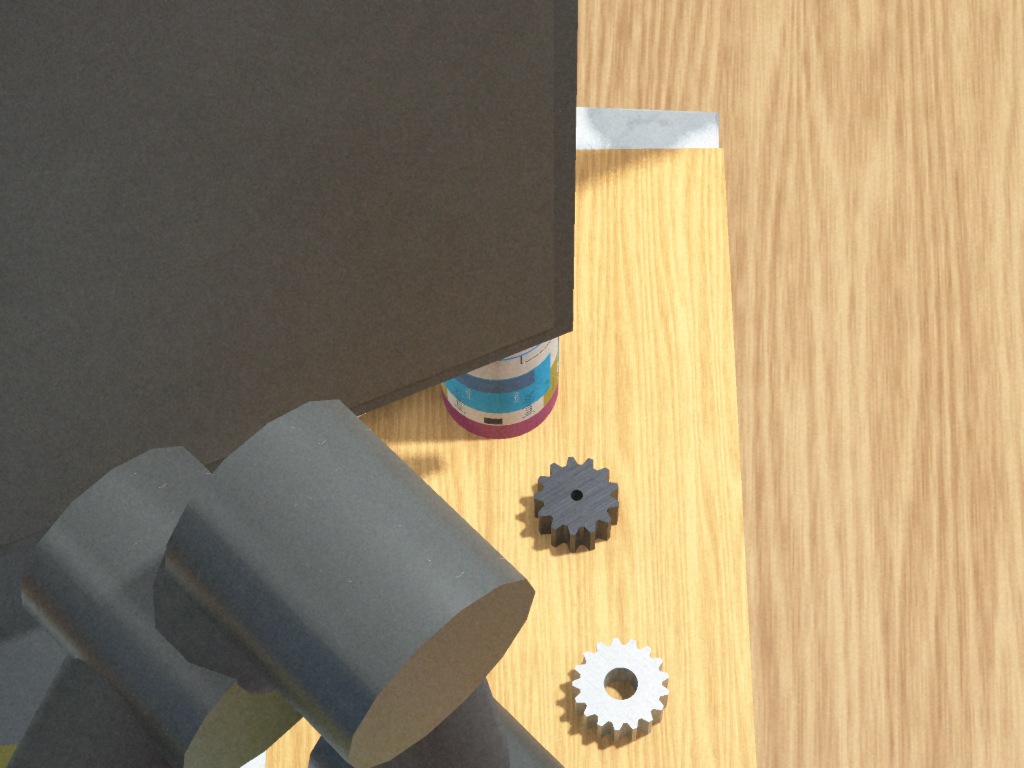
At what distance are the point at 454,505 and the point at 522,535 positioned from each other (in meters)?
0.035

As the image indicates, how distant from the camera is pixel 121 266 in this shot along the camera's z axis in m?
0.772

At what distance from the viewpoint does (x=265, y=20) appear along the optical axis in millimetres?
690

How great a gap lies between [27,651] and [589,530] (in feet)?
0.843

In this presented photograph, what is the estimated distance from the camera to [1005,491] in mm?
1720

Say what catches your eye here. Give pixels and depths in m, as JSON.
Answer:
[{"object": "gear", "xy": [625, 670], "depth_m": 1.012}]

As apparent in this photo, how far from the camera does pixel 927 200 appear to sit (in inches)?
72.20

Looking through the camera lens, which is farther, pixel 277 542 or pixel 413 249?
pixel 413 249

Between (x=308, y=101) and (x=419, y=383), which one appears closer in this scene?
(x=308, y=101)

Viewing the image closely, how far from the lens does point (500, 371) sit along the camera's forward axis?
1.016 meters

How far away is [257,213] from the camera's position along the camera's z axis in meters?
0.779

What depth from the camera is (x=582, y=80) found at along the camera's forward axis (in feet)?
6.202

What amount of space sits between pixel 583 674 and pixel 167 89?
15.81 inches

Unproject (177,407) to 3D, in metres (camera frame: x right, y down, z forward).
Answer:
(-0.127, 0.009, 0.871)

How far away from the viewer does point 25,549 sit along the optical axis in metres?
1.048

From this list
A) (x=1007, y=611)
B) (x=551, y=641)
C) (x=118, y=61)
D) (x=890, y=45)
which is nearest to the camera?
(x=118, y=61)

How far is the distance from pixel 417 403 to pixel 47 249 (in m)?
0.363

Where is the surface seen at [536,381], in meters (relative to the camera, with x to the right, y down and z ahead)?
(0.011, -0.001, 1.039)
